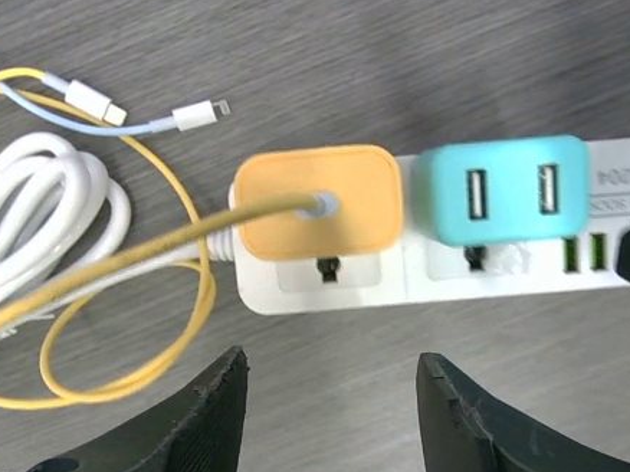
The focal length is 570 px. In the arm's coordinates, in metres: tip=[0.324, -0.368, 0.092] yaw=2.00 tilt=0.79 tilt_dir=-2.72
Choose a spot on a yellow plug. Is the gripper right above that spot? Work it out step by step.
Yellow plug: pixel (358, 176)
Spot straight below the gripper: (338, 325)
Error right in the image ~ 0.006 m
Error up in the image ~ 0.048 m
Image right, in the arm's axes = (cos(yaw), sin(yaw)) = (cos(2.00), sin(2.00)) = (-0.416, 0.909)
Image up, in the arm's axes = (-sin(yaw), cos(yaw)) = (-0.909, -0.416)
Move = error right * image right + error up * image up = 0.006 * (-0.416, 0.909) + 0.048 * (-0.909, -0.416) = (-0.046, -0.015) m
New position = tip + move = (0.324, -0.368) + (-0.046, -0.015) = (0.278, -0.383) m
Distance to move = sqrt((-0.046)**2 + (-0.015)**2) = 0.048 m
Lined up (within 0.02 m)? 0.048 >= 0.02, so no
